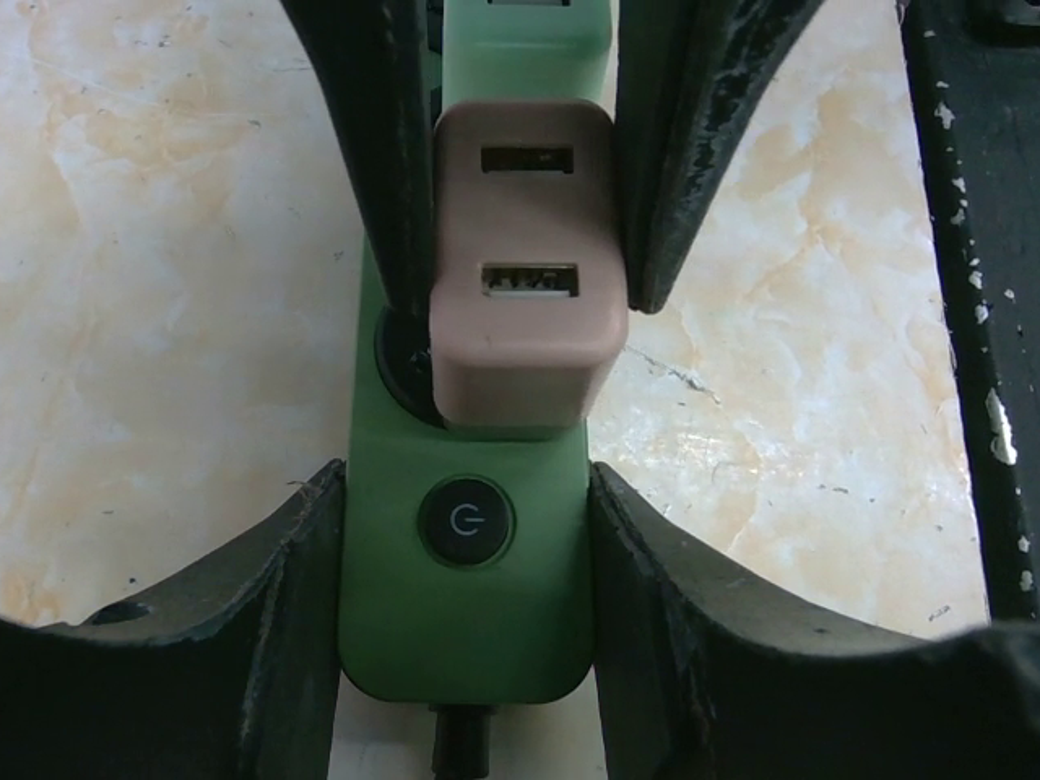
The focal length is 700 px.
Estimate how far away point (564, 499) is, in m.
0.126
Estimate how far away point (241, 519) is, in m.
0.156
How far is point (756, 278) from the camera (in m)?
0.181
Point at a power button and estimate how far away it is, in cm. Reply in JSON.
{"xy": [463, 515], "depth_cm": 12.4}
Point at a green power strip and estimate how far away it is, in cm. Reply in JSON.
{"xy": [463, 610], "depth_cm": 12.1}
